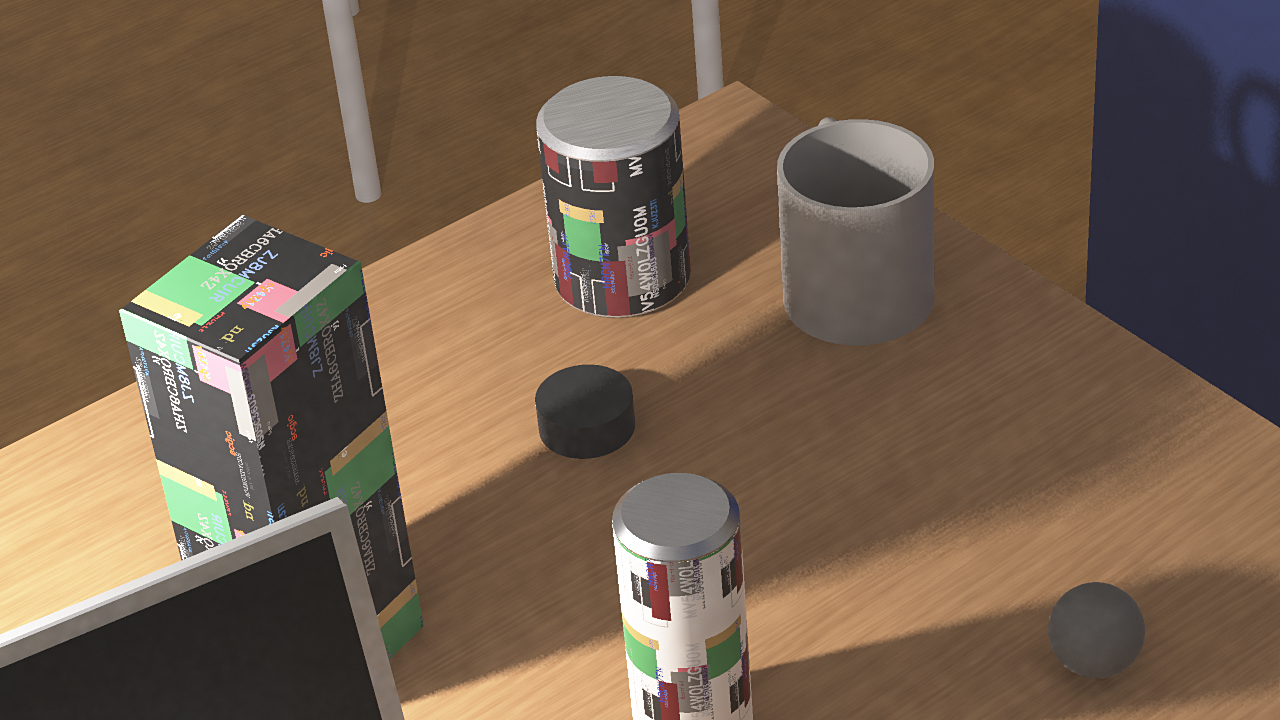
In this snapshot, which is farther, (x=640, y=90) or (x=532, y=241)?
(x=532, y=241)

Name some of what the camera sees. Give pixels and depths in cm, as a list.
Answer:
- mug (857, 249): 135.6 cm

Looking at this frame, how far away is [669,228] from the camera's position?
55.14 inches

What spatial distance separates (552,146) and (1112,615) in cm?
38.5

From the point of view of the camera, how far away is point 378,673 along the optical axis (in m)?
1.056

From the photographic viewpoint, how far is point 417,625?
125.4 cm

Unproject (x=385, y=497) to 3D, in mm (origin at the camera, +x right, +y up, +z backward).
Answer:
(-113, -61, -1196)

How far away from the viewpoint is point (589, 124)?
4.511 feet

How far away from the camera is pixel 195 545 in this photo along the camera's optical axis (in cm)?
118.3

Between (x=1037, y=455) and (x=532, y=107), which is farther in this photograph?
(x=532, y=107)

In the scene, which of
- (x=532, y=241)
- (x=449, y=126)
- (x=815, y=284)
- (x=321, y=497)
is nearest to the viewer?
(x=321, y=497)

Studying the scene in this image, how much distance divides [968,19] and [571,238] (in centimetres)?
177.5

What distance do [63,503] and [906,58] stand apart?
184.2cm

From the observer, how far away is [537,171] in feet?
9.583

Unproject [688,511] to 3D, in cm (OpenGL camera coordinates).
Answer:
(2.0, -6.3, -111.1)

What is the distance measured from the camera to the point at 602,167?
53.53 inches

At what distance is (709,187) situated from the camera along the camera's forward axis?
151.2cm

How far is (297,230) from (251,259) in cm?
175.6
